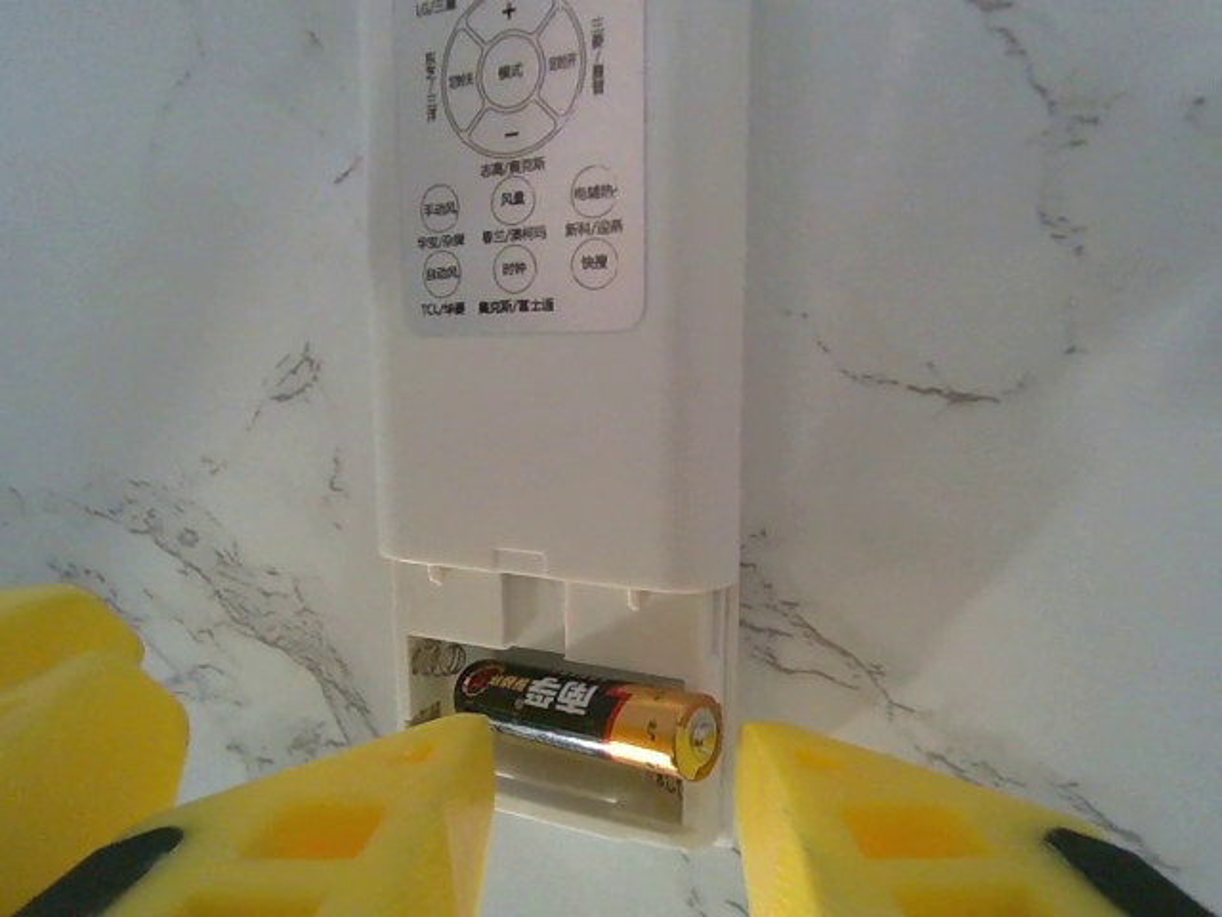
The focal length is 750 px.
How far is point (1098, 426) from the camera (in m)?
0.089
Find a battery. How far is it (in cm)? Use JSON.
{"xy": [659, 730], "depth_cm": 9.5}
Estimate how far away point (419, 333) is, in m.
0.103
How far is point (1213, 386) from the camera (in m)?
0.084
